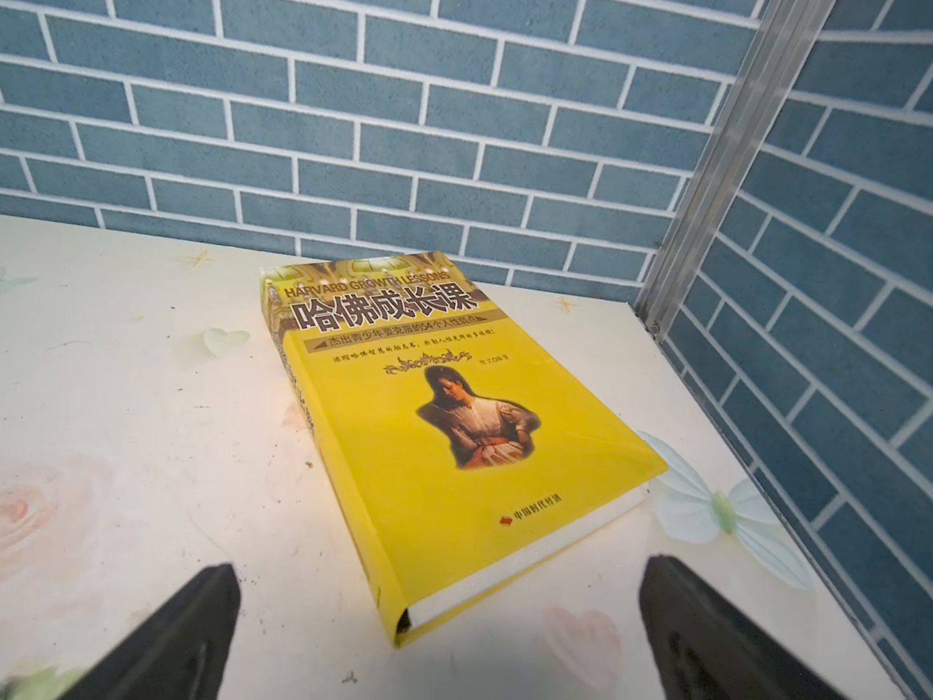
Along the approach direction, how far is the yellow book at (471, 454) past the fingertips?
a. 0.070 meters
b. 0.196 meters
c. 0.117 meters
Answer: c.
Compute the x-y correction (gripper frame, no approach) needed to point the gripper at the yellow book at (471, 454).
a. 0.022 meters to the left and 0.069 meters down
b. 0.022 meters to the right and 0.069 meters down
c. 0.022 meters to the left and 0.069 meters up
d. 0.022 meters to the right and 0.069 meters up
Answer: b.
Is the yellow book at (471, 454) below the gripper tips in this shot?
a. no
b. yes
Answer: a.
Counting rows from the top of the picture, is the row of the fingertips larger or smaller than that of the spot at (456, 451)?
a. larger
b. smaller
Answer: a.
